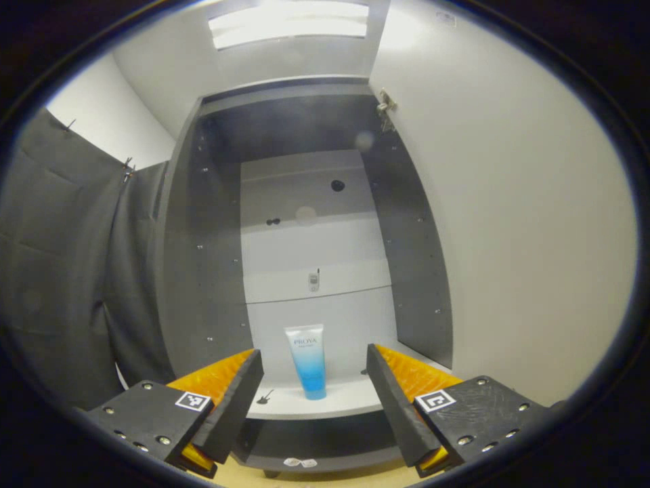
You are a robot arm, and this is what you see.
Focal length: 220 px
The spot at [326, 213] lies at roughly 22.0 in from the camera.
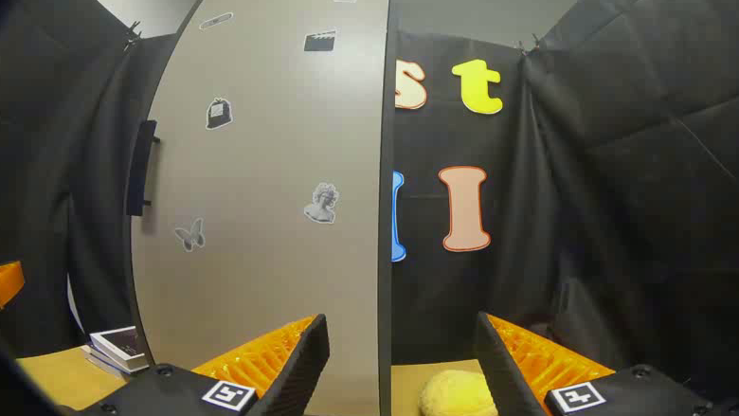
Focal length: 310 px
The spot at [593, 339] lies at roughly 21.0 in from the camera.
